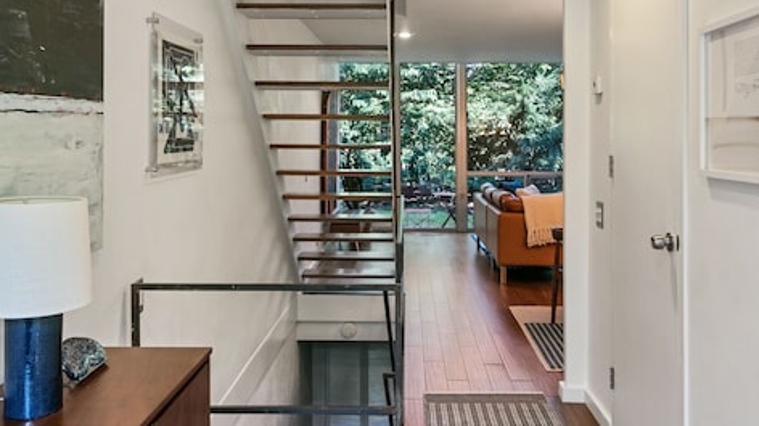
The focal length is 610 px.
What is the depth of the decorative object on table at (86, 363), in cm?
135.9
